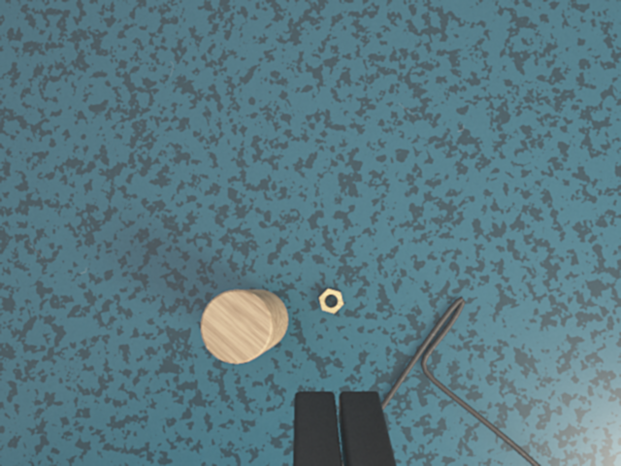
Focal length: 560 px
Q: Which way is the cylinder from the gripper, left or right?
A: Left
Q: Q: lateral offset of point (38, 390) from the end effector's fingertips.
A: Left: 8.5 inches
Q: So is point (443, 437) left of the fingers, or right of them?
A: Right
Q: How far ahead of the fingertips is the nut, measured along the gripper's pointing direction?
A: 9.6 inches
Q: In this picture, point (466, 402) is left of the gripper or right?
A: Right
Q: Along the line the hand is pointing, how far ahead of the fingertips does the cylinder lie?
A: 7.1 inches
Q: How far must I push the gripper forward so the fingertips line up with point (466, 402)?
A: 8.5 inches
